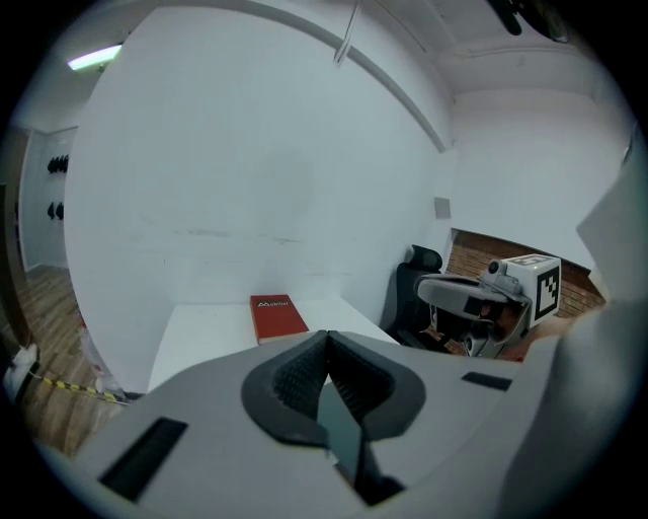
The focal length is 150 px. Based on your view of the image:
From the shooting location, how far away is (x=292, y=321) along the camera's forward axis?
510mm

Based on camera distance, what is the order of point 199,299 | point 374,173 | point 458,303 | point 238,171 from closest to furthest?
point 458,303
point 238,171
point 199,299
point 374,173

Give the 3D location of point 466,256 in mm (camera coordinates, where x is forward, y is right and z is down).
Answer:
(1188, 1388, -17)

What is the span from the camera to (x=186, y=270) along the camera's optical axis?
440 millimetres

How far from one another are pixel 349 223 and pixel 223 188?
56.6 cm

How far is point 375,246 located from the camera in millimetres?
896

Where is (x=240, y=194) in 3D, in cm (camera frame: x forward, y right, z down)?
(47.0, -29.4, -22.5)

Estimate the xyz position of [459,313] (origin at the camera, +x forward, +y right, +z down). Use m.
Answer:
(0.127, 0.144, 0.059)

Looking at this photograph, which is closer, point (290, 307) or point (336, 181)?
point (290, 307)

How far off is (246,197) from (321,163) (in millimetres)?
333

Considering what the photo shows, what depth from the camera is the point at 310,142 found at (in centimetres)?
52.8

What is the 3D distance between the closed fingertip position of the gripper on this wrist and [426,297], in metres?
0.115

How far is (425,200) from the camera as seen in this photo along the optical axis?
3.545 ft

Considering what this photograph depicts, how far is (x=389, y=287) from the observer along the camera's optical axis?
1.125 meters

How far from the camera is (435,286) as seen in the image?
0.475 feet

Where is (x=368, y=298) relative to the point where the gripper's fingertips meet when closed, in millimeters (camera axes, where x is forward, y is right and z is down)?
(906, 290, 222)

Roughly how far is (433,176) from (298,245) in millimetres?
1318

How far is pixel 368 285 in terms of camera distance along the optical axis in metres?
0.973

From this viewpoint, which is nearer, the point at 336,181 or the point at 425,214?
the point at 336,181

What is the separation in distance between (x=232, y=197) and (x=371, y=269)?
82.2 cm

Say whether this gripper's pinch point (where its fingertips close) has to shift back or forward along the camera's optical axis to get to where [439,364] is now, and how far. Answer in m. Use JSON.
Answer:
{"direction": "back", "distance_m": 0.057}

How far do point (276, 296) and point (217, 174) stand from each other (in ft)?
1.724

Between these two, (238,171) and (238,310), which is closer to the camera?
(238,171)

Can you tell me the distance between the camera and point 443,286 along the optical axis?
139mm

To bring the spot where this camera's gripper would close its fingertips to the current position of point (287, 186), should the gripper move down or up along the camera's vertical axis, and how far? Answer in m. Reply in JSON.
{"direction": "up", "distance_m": 0.331}

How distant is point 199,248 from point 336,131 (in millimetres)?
731

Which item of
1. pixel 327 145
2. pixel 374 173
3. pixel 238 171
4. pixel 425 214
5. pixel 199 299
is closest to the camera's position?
pixel 238 171
